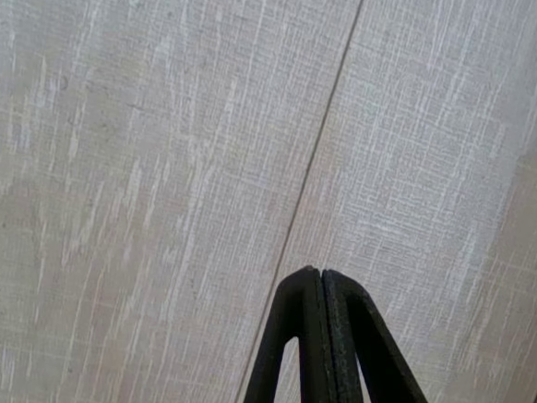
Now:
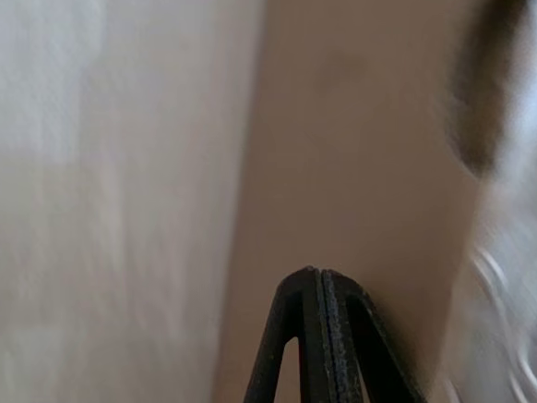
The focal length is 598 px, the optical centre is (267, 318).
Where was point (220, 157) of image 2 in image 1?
out of view
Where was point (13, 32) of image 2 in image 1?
[479, 126]
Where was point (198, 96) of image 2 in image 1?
out of view
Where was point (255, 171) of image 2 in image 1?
out of view
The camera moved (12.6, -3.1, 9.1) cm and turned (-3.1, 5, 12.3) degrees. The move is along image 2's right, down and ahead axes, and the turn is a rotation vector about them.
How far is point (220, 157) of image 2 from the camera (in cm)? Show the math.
Match in image 1: out of view, so can't triangulate
Estimated depth: about 20.8 cm
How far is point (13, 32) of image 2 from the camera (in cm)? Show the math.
Match in image 1: (479, 126)
Lens distortion: small
Without the rotation = (479, 126) rotated by (3.1, -5, -12.3) degrees = (377, 59)
Disparity in x = 377 - 13 = 364 px
Pixels from centre = 377 - 267 = 110 px
Depth = (focal length * move right - pixels from centre * move ahead) / disparity = (598 * 12.6 - 110 * 9.1) / 364 = (7534.8 - 1001) / 364 = 6533.8 / 364 = 17.9 cm
